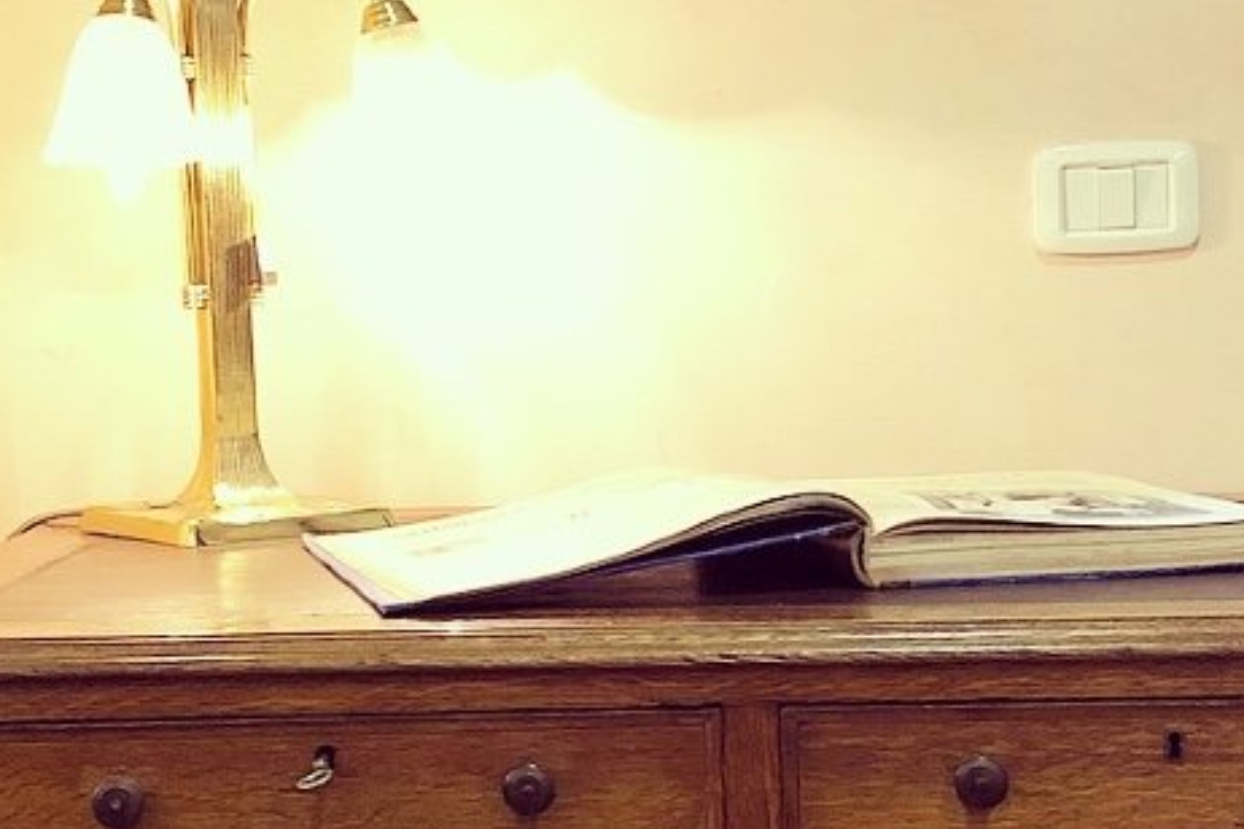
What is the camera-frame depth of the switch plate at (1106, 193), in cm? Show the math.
Edge pixels: (1032, 199), (1201, 199)
Actual span parallel to the image plane: about 13.9 cm
Span in the image = 1201 - 1032 = 169 px
Focal length: about 2290 px
Depth = focal length * actual span / span in the image = 2290 * 13.9 / 169 = 188.3 cm
